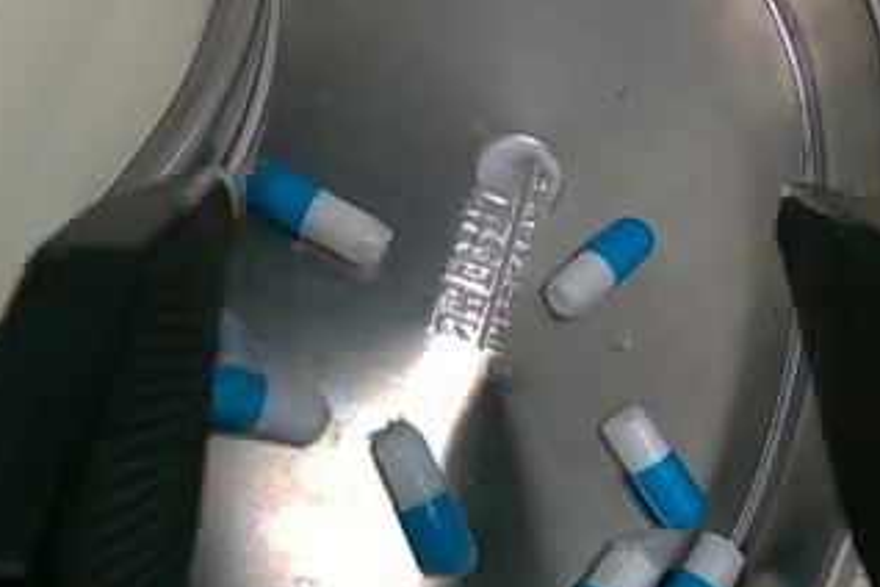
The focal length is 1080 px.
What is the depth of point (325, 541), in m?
0.148
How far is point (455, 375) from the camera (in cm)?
16.1
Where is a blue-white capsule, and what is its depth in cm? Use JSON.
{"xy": [654, 463], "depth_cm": 15.9}
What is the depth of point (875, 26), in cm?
17.9
